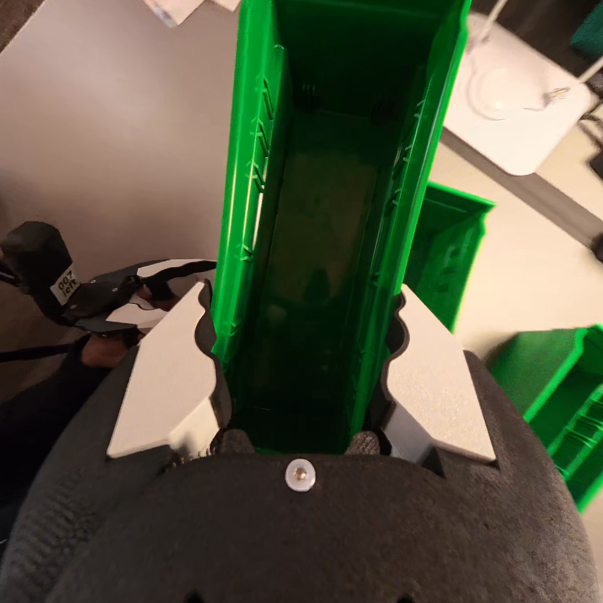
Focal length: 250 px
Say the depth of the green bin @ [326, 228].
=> 20.0 cm or so.
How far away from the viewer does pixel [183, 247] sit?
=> Looks like 39.0 cm.
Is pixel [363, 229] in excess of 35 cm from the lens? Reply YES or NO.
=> NO
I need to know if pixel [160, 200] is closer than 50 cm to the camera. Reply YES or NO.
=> YES
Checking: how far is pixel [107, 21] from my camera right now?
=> Estimated at 40.8 cm.
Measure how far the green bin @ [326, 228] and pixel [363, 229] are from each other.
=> ~2.9 cm
